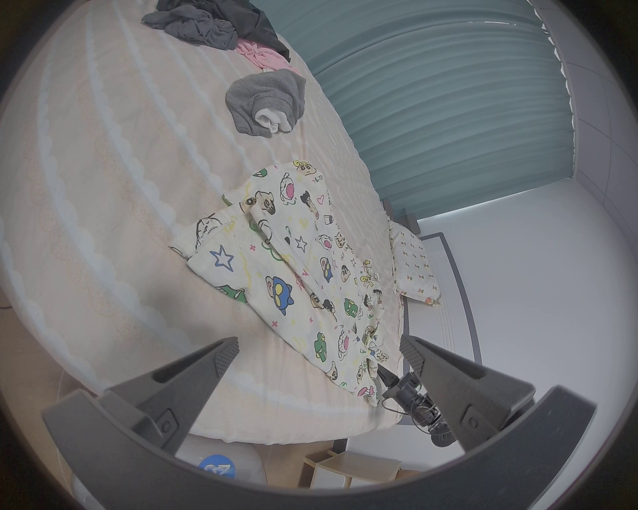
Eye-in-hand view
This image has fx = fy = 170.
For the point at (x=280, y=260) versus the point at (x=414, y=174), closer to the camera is the point at (x=280, y=260).
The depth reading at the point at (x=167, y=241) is 13 cm.
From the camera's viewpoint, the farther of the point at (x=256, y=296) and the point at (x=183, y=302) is the point at (x=256, y=296).
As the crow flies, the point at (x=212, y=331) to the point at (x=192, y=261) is 7 cm.
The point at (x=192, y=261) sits 14 cm from the camera.
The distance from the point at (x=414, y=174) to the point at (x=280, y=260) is 171 cm.
